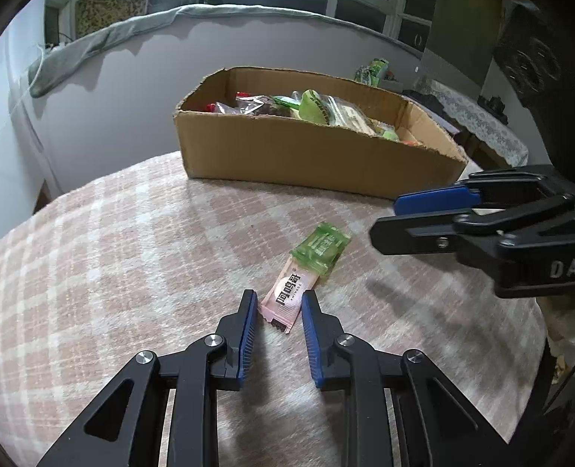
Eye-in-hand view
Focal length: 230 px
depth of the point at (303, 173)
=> Maybe 178mm.
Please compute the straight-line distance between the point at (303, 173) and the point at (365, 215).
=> Best guess: 61mm.
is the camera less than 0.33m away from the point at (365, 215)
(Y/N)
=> Y.
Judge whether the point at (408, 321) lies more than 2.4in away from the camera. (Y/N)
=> Y.
